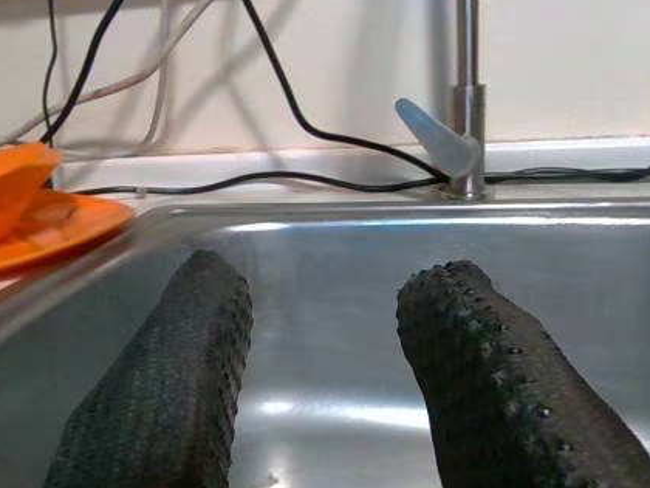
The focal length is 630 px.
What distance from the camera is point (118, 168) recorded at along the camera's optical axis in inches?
23.40

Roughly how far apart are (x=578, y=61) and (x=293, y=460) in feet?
1.260

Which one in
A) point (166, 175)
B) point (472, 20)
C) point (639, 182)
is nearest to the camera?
point (472, 20)

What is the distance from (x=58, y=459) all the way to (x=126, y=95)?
0.564 meters

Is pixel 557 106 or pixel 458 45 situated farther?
pixel 557 106

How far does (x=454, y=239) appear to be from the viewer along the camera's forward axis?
45.6cm

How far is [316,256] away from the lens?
472 millimetres

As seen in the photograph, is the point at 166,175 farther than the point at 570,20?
Yes

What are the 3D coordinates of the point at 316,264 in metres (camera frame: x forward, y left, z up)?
(0.473, 0.007, -0.015)

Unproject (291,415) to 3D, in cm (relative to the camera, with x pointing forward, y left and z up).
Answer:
(48.8, 2.7, -13.6)

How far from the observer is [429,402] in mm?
95

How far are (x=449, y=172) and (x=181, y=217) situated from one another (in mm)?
211

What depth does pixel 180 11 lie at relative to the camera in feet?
1.778

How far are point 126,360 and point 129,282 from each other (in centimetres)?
36.0

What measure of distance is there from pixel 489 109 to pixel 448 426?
18.70 inches

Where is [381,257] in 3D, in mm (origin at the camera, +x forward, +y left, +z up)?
(467, -42, -10)

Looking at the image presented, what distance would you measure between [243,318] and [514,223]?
0.380 m

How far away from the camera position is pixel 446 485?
8.6cm

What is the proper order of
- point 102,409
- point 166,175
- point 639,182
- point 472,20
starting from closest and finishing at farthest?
point 102,409 < point 472,20 < point 639,182 < point 166,175

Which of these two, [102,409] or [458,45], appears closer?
[102,409]

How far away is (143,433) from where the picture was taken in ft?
0.201

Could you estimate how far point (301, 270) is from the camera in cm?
47.4

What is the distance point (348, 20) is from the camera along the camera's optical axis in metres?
0.522
